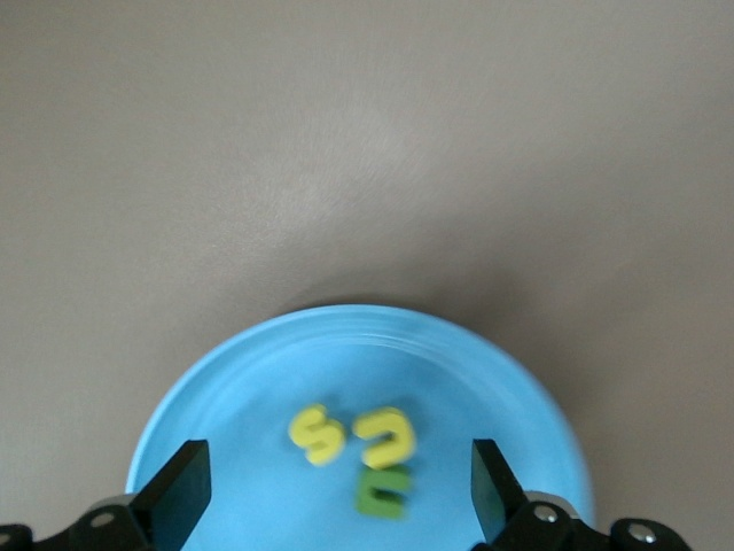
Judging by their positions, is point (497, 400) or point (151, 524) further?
point (497, 400)

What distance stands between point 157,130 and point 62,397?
0.438 ft

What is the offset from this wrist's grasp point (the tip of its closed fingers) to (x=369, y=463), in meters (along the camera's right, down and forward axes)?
(0.010, 0.020, 0.035)

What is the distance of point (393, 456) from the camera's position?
0.199 metres

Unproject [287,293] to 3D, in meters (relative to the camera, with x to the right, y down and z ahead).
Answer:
(-0.038, 0.006, 0.205)

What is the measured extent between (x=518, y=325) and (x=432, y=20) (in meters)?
0.143

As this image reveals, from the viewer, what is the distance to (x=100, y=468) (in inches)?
8.36

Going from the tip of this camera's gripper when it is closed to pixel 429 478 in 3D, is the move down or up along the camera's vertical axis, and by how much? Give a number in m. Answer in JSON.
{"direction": "down", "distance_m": 0.030}

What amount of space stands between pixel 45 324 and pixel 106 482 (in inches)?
3.20

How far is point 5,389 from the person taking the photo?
0.208 m

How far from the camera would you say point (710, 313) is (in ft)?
0.682

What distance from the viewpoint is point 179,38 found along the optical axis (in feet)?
0.639

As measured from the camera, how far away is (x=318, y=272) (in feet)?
0.671

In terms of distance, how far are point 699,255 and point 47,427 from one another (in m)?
0.318

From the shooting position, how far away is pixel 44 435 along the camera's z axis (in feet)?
0.691

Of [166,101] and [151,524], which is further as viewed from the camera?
[166,101]

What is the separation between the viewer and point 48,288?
0.204 m

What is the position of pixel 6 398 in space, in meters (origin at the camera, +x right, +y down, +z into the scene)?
(-0.173, 0.056, 0.209)

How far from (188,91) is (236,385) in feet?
0.434

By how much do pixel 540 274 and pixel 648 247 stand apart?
0.052 meters

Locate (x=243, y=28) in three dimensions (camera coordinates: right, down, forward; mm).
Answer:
(-56, -111, 195)

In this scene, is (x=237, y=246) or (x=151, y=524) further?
(x=237, y=246)

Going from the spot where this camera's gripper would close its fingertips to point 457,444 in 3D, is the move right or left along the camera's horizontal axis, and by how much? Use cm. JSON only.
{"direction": "right", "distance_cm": 5.0}

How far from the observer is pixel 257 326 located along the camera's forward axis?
179mm

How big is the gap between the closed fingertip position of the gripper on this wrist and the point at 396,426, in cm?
4.0
